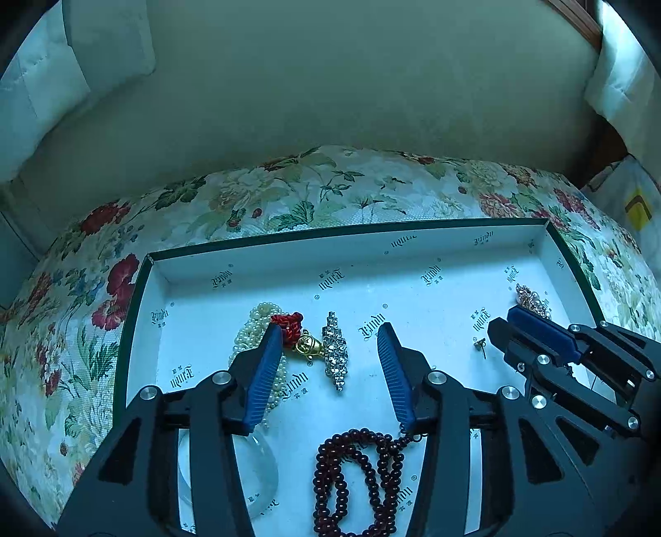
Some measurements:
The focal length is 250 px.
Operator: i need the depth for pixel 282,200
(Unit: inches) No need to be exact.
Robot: Somewhere near 9 inches.
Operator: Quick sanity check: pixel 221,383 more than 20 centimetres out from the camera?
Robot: no
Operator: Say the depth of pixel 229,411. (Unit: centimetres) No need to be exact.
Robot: 6 centimetres.
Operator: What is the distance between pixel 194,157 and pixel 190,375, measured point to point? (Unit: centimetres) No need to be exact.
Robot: roughly 30 centimetres
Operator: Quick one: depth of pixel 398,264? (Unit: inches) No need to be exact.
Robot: The depth is 7 inches.
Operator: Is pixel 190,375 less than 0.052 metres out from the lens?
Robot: no
